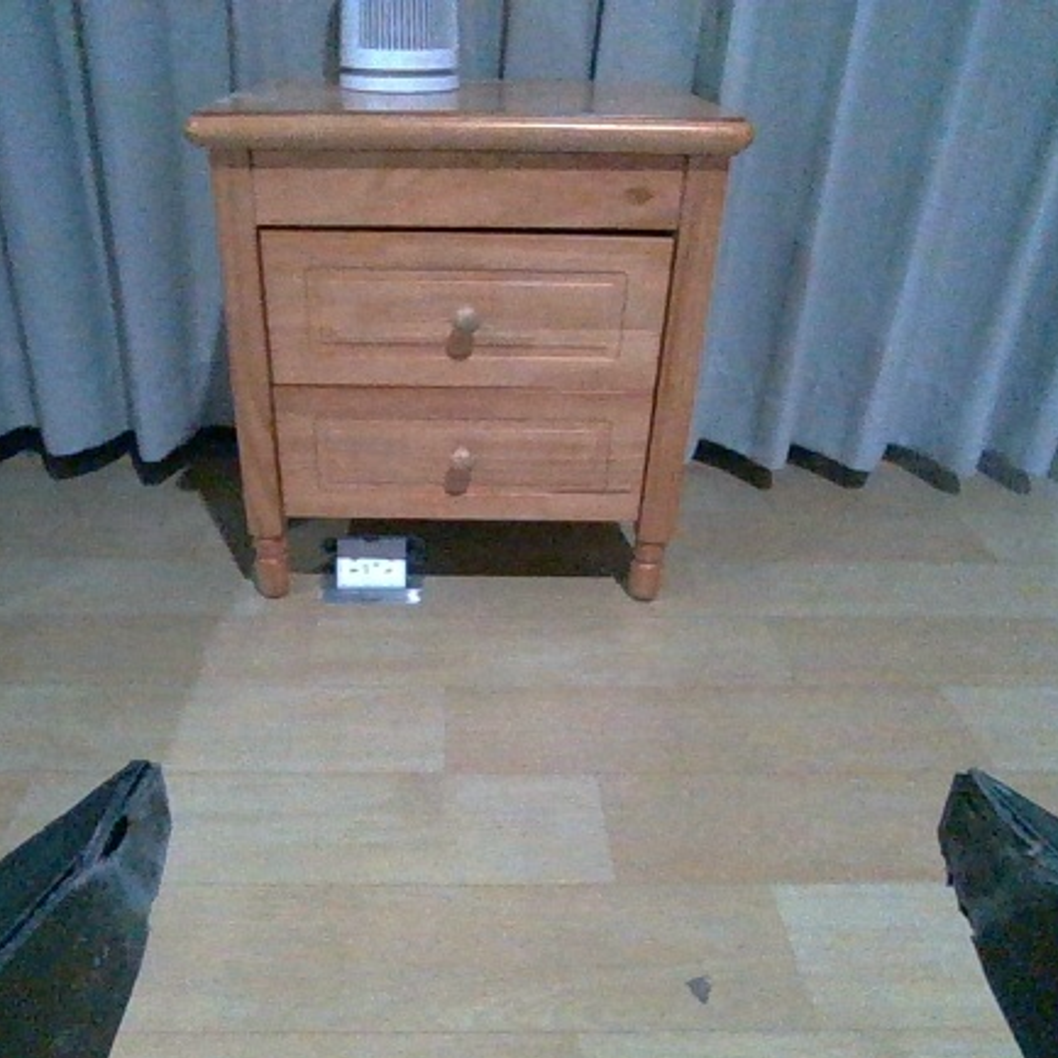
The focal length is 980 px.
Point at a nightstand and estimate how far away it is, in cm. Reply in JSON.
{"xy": [472, 269], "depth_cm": 88.6}
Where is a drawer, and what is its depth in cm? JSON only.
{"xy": [370, 306], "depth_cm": 89.9}
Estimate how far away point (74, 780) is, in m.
0.857
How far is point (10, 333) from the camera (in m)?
1.236
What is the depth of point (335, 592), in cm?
112.4
